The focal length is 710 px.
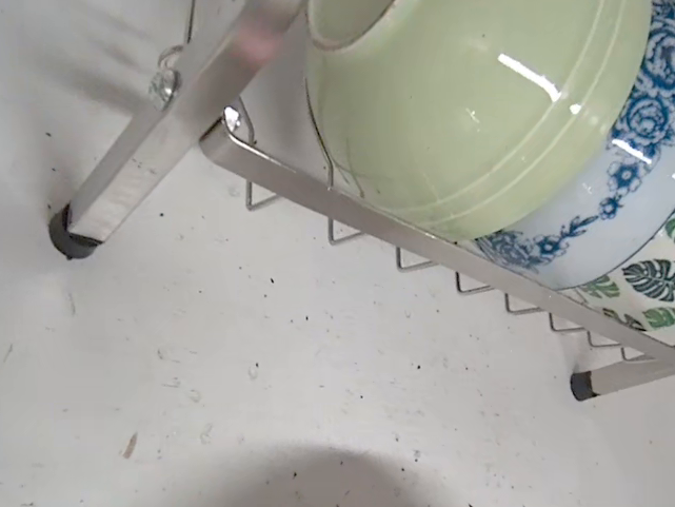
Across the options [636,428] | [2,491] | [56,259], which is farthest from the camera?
[636,428]

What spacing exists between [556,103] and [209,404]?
0.148 m

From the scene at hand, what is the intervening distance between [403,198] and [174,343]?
0.309 feet

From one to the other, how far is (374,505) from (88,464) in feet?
0.406

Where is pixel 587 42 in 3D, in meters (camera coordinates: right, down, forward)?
(0.069, -0.053, 0.205)

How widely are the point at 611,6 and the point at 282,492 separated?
0.185 m

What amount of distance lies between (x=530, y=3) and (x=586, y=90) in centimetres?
2.8

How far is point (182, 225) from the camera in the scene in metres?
0.271

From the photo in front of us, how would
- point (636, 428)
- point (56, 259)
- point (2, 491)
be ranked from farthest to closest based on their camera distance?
point (636, 428), point (56, 259), point (2, 491)

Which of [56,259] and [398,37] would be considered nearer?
[398,37]

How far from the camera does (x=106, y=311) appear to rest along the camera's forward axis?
0.239 metres

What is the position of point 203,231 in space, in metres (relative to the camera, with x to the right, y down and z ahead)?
(-0.051, -0.006, 0.276)

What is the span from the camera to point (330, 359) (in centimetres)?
29.8

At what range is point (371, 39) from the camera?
0.684ft

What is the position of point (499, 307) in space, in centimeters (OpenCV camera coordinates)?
(9.0, 3.0, 39.3)

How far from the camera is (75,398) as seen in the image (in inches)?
8.71

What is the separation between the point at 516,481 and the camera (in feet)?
1.171

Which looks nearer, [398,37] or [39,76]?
[398,37]

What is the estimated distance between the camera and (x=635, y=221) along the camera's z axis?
24.4cm

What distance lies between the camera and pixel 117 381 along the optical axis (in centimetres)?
23.2

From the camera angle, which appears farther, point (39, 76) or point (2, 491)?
point (39, 76)

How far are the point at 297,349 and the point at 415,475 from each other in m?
0.080

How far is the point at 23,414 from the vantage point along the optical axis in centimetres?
20.9
